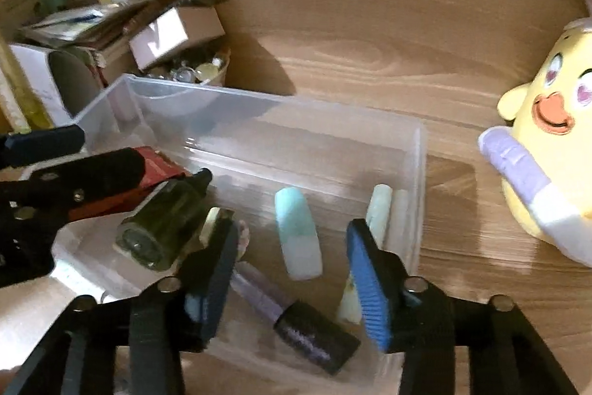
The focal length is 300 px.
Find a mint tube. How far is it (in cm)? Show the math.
Position in the image: (297, 231)
Edge pixels: (278, 237), (316, 229)
Size in the image = √((316 − 278)² + (237 − 229)²) = 39 px
Physical size ≈ 2.5 cm
Depth = focal length × physical size ÷ size in the image = 300 × 2.5 ÷ 39 = 19.2 cm
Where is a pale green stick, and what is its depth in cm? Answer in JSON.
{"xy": [378, 214], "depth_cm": 20.5}
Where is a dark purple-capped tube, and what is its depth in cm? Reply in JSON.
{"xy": [295, 321], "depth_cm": 14.3}
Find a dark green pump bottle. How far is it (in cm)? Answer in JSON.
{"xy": [164, 219], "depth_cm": 16.7}
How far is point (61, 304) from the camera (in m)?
0.165
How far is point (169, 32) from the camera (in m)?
0.247
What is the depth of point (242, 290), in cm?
16.5
